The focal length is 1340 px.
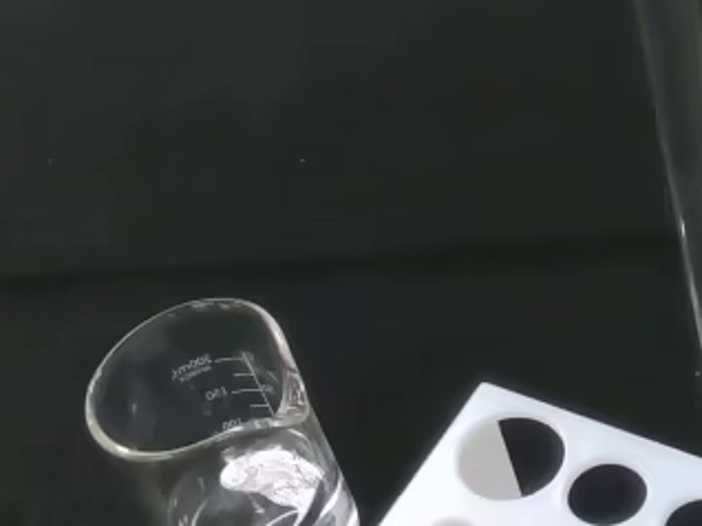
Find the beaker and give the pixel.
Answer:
(224,467)

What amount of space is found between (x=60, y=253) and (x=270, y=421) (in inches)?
11.05

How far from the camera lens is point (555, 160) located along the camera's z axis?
2.033ft

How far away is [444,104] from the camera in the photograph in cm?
67.4

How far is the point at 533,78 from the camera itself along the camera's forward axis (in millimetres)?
670

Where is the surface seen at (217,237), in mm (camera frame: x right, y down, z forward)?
(-64, -12, 645)

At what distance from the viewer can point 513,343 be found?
0.544m

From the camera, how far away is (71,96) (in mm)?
778

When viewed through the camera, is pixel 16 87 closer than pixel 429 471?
No

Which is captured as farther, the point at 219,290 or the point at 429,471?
the point at 219,290

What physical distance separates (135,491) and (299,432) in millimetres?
56

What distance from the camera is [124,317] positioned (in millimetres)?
622

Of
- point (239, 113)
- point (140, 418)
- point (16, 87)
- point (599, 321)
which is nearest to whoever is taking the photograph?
point (140, 418)

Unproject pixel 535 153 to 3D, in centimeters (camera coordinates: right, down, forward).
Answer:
(8.6, -5.1, 62.7)

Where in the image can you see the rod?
(687,180)

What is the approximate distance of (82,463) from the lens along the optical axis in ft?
1.842

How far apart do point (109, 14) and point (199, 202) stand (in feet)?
0.732

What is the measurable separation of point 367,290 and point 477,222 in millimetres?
60

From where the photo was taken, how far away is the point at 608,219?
58.1 centimetres
